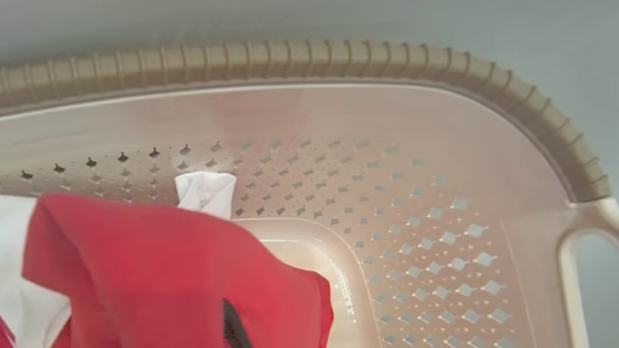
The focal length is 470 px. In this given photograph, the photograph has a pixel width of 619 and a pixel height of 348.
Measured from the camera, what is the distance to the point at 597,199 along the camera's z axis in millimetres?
141

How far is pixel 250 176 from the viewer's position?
0.596 feet

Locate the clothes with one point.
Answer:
[154,274]

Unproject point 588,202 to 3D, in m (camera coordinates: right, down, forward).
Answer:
(0.071, 0.008, 0.142)

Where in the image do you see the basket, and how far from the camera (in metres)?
(117, 70), 0.113 metres

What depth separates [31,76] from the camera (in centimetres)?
10.5

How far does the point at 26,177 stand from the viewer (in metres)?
0.128

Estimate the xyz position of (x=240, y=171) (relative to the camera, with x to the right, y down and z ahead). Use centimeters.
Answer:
(-2.5, -0.1, 17.5)

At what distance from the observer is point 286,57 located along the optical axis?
0.426 feet

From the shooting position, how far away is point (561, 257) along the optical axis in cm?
15.0

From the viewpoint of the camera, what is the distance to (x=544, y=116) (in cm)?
14.2

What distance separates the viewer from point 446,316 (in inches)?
7.34
